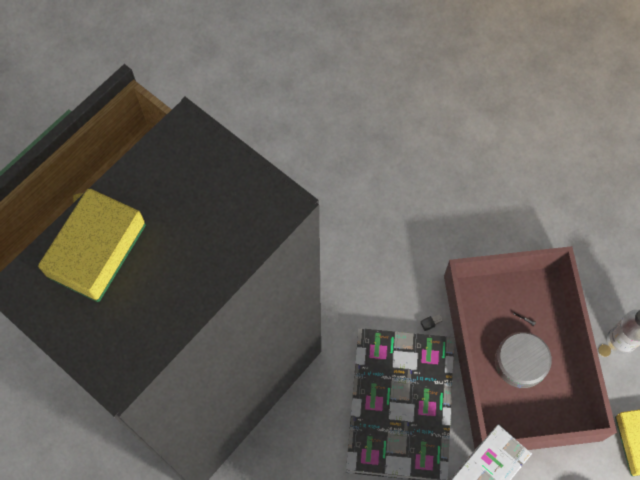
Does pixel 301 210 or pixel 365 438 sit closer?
pixel 301 210

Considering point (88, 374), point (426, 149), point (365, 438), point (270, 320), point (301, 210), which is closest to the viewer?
point (88, 374)

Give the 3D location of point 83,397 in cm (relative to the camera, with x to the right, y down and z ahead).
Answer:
(-37.7, 25.1, 144.2)

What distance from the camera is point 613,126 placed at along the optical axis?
1.624m

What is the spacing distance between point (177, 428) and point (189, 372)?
0.442 ft

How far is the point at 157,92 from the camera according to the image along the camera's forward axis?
1656mm

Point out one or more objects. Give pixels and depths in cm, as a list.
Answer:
- book [401,405]: 140.2 cm
- can [523,359]: 142.3 cm

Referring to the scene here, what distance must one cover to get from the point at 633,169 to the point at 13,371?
3.627 ft

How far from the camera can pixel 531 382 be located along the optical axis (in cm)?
141.2

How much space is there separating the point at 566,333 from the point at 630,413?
0.159m

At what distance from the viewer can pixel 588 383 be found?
4.675 feet

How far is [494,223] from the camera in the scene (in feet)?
5.096

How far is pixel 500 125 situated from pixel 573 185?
6.63 inches

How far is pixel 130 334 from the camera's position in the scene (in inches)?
34.89

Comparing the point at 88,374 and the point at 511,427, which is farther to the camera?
the point at 511,427

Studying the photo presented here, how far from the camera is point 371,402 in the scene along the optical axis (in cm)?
140.4

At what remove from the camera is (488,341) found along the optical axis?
4.825ft

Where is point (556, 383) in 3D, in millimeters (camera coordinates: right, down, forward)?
(377, 229, 1444)
